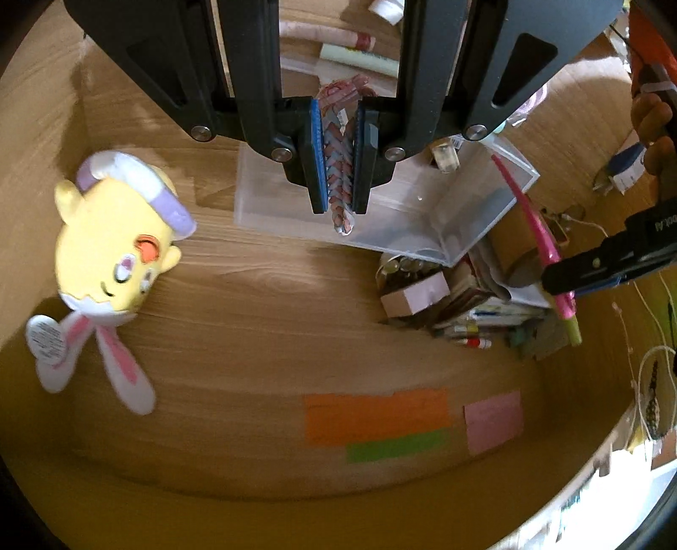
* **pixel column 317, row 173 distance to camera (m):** 0.09
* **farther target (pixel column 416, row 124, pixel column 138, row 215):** pixel column 138, row 215
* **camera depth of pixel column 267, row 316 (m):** 0.33
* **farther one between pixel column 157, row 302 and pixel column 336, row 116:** pixel column 157, row 302
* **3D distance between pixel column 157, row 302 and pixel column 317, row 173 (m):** 0.31
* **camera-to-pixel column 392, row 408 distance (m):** 0.31
